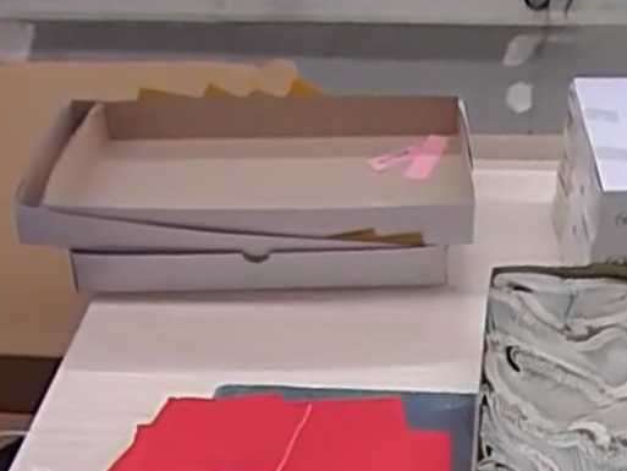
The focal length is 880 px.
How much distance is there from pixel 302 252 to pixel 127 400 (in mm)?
162

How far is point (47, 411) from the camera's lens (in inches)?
22.71

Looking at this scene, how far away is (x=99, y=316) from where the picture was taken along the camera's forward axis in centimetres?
64.4

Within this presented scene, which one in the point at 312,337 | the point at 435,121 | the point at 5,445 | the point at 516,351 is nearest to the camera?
the point at 516,351

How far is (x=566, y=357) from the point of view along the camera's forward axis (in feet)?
1.70

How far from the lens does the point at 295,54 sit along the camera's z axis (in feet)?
3.64

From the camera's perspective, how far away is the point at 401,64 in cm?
111.0

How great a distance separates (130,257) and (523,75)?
0.62 m

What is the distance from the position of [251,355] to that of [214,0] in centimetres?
69.4

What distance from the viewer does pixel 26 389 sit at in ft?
2.87

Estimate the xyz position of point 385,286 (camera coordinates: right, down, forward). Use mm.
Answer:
(54, 39, 664)

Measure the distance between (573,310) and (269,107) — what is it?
32.5 cm

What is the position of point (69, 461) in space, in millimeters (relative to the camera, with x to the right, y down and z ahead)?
(-149, 138, 544)

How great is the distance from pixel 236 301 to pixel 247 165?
0.457ft

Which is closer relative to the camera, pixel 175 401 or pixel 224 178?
pixel 175 401

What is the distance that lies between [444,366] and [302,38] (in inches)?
25.27

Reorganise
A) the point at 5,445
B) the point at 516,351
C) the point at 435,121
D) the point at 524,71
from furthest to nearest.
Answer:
the point at 524,71 → the point at 5,445 → the point at 435,121 → the point at 516,351

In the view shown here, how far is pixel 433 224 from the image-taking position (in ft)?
2.05

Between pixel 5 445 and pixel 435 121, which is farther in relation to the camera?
pixel 5 445

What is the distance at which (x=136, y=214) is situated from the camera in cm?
61.8

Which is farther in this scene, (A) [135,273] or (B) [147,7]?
(B) [147,7]

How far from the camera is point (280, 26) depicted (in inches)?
44.79

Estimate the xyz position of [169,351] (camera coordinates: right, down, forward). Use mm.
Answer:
(-99, 80, 613)
